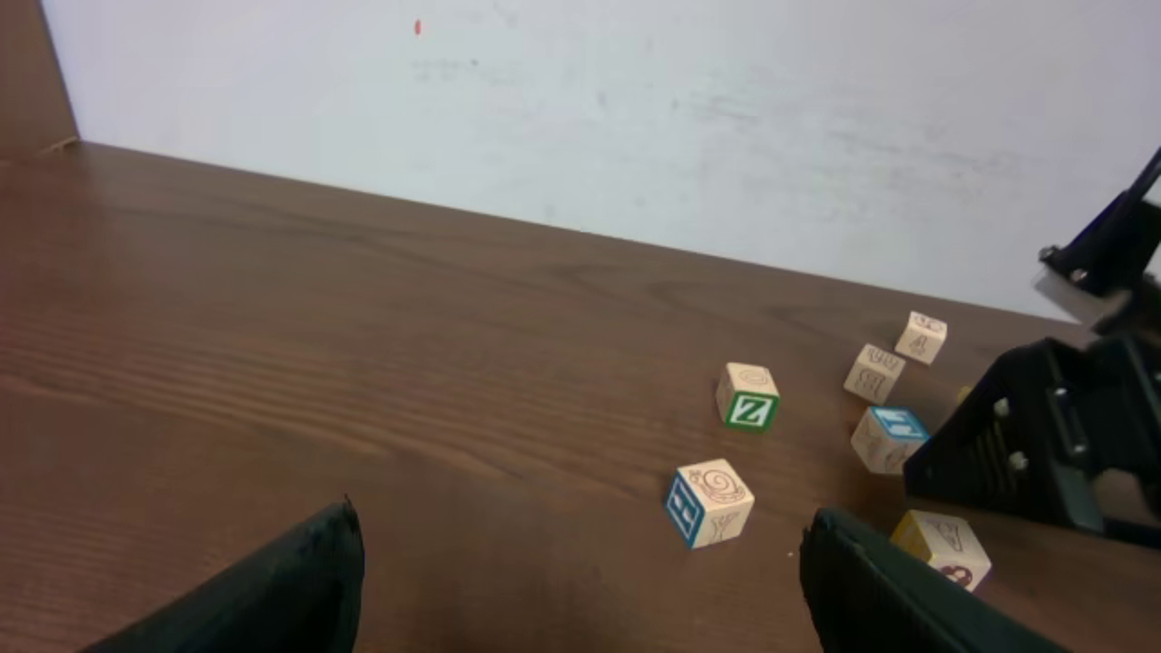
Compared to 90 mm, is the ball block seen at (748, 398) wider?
nope
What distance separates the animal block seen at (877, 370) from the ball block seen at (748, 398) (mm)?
119 mm
